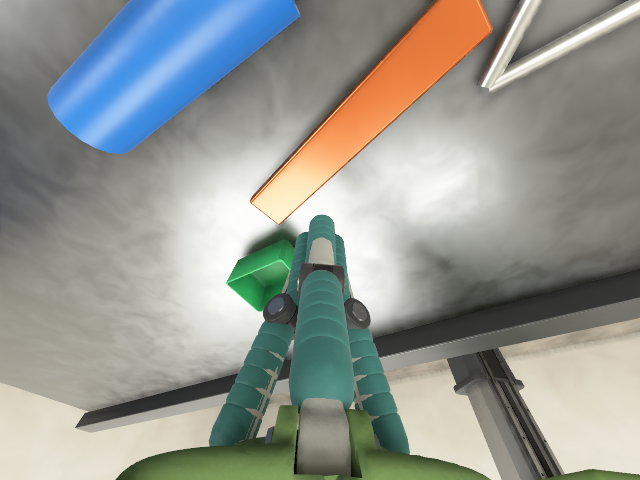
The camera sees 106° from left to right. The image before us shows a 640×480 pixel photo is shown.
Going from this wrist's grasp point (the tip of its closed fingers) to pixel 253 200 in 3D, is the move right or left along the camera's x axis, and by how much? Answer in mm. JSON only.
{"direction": "left", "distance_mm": 83}

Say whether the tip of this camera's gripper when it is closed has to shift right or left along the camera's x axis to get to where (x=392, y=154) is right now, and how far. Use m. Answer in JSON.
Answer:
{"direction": "right", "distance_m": 0.083}

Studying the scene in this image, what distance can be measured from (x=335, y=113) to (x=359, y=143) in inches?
1.52

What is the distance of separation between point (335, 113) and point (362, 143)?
0.041m

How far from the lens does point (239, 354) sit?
22.58 inches

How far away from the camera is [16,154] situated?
29.2 cm

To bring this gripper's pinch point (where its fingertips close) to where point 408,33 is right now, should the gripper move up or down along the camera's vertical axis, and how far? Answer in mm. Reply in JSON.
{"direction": "up", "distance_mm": 175}

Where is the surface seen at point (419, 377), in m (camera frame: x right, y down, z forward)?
(1.029, 1.422, 2.510)

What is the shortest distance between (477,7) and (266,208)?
0.869 feet

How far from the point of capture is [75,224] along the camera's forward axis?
1.159ft

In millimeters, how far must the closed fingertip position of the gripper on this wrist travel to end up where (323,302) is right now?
66

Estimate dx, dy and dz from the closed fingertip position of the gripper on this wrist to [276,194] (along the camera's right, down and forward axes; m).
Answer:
(-0.053, -0.059, 0.163)

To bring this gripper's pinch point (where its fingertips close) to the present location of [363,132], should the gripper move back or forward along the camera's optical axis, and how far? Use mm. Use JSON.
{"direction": "forward", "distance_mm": 117}

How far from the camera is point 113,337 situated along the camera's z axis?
543 mm

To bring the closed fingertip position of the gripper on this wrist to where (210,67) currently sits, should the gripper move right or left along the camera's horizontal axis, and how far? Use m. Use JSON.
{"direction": "left", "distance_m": 0.085}

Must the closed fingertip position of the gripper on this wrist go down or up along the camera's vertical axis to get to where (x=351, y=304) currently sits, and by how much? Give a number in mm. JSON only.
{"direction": "down", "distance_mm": 23}

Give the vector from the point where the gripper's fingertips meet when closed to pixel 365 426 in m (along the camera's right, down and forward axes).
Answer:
(0.007, 0.026, -0.092)

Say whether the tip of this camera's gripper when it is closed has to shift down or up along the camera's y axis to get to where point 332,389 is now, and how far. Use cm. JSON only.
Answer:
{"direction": "down", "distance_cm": 2.4}

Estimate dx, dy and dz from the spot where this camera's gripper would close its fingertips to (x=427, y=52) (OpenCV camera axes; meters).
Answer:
(0.092, -0.164, 0.076)

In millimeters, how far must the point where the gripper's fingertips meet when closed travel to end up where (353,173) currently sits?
188
